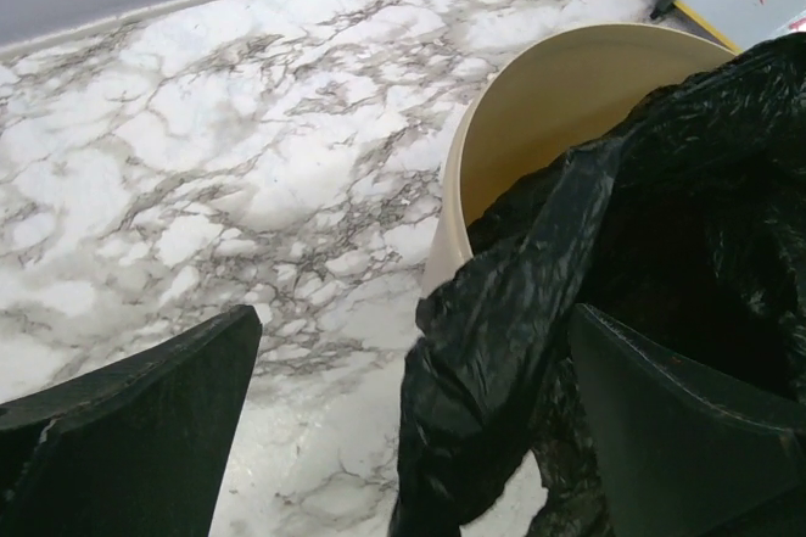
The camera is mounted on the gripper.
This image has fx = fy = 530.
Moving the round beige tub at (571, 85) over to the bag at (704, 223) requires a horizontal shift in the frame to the right.
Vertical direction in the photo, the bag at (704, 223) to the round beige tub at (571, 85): up.
